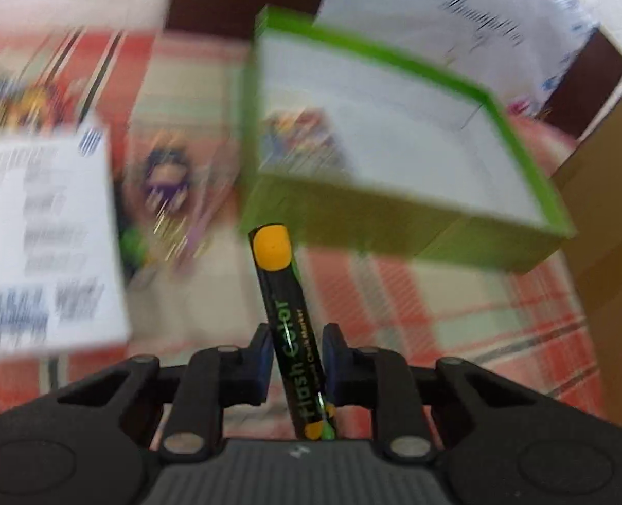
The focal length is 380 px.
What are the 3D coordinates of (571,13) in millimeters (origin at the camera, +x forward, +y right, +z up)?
(399, 406, 362)

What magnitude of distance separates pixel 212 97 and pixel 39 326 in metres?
0.24

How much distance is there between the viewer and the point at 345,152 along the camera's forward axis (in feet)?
1.02

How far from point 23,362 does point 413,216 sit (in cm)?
23.3

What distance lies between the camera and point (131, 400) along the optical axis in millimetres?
72

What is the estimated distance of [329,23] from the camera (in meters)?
0.38

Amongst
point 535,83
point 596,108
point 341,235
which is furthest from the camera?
point 596,108

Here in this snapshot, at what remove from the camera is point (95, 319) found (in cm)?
14.5

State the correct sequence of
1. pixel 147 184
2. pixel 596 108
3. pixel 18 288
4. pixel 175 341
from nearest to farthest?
pixel 18 288 → pixel 175 341 → pixel 147 184 → pixel 596 108

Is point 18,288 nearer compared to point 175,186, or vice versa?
point 18,288

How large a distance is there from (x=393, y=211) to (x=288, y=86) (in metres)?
0.19

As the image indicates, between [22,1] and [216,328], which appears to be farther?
[22,1]

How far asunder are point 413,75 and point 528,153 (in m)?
0.14

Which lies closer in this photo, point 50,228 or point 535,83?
point 50,228

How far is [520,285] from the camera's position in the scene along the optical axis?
307 millimetres

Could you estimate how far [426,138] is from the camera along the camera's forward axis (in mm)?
373

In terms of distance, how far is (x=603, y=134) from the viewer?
311 mm

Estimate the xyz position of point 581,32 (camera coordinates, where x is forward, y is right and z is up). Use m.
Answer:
(0.431, 0.447, 0.354)

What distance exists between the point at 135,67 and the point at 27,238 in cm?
22.6

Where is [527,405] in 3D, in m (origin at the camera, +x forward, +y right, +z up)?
(0.072, 0.049, -0.035)

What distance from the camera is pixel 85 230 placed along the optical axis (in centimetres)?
15.4

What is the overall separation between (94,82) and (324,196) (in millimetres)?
228

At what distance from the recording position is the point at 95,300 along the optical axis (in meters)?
0.15
